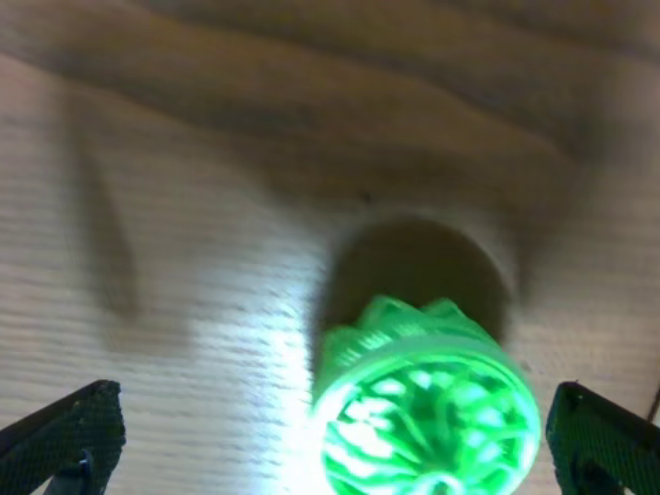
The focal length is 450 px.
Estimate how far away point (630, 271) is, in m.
0.111
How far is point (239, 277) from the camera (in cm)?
10.8
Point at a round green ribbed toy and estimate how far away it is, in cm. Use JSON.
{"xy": [428, 414], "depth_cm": 8.9}
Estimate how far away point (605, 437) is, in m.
0.076
